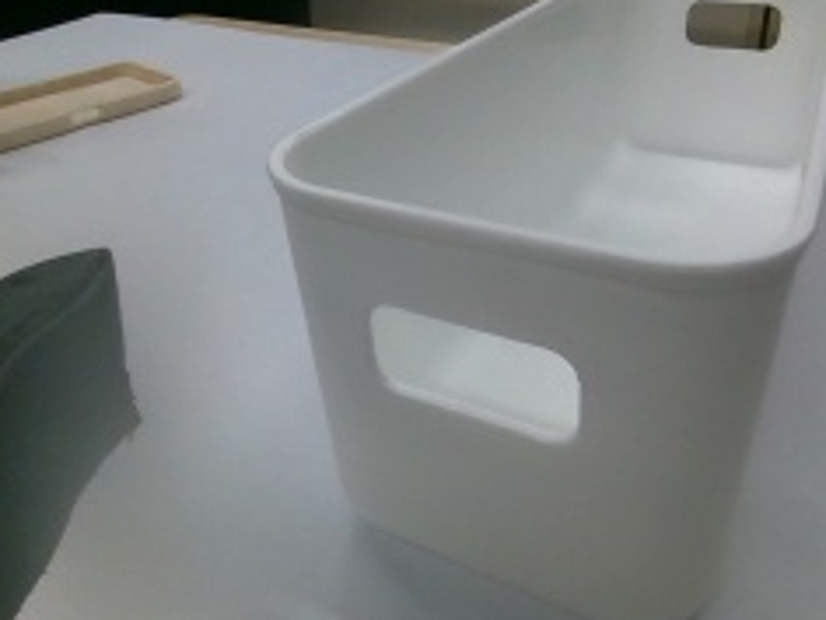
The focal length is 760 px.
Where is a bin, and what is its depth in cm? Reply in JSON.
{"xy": [572, 278], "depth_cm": 11.7}
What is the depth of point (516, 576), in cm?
16.8
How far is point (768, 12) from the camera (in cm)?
142.3
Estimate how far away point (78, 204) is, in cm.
36.3
